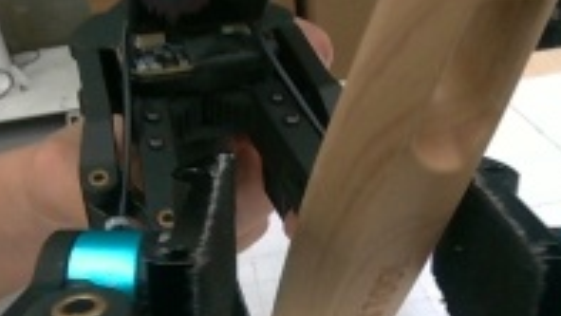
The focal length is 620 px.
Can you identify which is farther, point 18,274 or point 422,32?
point 18,274

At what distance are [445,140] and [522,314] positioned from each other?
2.3cm

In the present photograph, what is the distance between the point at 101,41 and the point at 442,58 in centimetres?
14.3

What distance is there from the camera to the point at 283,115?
7.27 inches

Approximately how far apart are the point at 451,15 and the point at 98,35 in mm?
148

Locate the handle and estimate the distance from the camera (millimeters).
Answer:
(408, 138), 77 millimeters

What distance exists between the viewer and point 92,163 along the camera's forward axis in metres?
0.160

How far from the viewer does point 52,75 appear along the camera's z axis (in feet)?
8.597

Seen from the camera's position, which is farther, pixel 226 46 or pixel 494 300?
pixel 226 46

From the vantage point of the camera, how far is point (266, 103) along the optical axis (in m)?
0.187

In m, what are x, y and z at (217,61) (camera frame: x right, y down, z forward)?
(-0.019, -0.029, 0.188)

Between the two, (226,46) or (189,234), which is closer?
(189,234)

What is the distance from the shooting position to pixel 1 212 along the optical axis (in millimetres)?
294

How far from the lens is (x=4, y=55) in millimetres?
2612

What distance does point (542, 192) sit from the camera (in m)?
0.433

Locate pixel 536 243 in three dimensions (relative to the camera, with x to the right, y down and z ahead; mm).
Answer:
(31, 10, 74)

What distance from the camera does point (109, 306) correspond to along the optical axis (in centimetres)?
6.7

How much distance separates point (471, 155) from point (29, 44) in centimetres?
305.6
